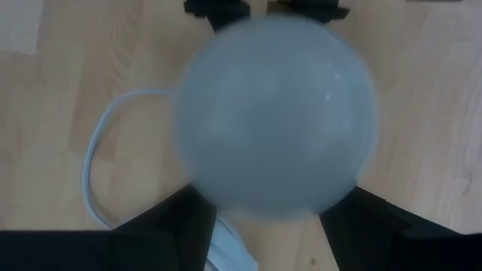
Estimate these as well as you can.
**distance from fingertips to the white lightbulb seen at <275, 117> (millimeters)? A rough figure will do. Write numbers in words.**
Forty-nine millimetres

